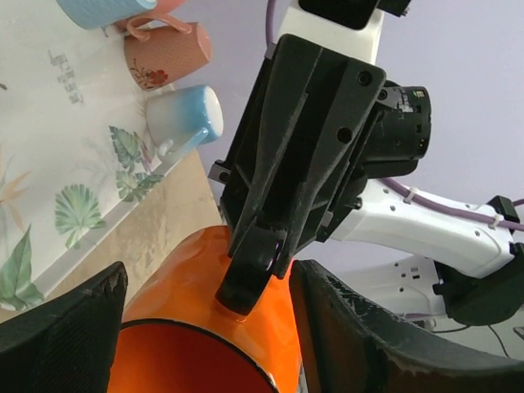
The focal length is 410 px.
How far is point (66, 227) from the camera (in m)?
0.399
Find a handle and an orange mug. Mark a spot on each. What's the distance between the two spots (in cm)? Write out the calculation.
Handle: pixel (171, 155), depth ≈ 57.2 cm
Orange mug: pixel (168, 50), depth ≈ 55.1 cm
Difference across the image ≈ 13.9 cm
Depth difference = 57.2 - 55.1 = 2.1 cm
Straight-line distance = √(difference across the image² + depth difference²) = √(13.9² + 2.1²) = 14.1 cm
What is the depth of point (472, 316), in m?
0.444
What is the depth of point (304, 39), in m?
0.216
